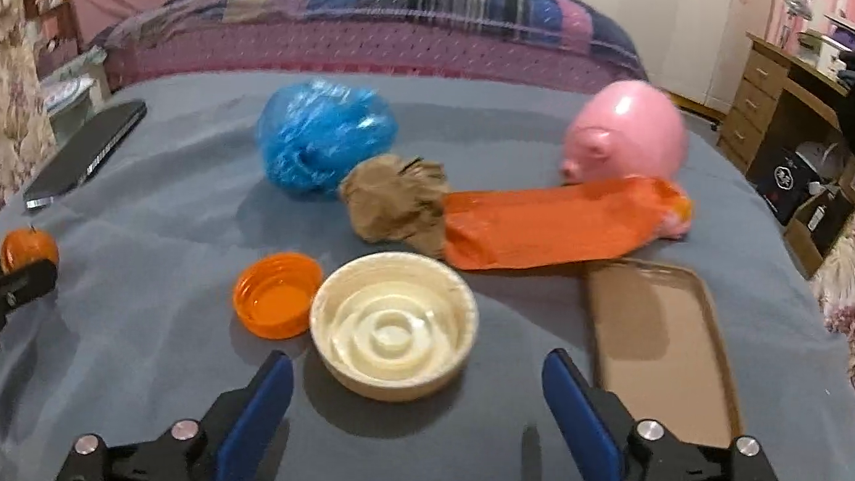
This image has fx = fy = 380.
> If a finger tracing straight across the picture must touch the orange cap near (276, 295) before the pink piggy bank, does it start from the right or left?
Left
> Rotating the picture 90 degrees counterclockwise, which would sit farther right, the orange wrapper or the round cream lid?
The round cream lid
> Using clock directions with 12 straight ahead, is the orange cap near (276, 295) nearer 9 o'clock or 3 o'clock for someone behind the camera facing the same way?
9 o'clock
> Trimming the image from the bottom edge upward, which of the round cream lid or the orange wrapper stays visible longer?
The orange wrapper
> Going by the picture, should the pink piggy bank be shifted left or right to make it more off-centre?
Right
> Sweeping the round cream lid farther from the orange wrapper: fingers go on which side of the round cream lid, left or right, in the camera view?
Right
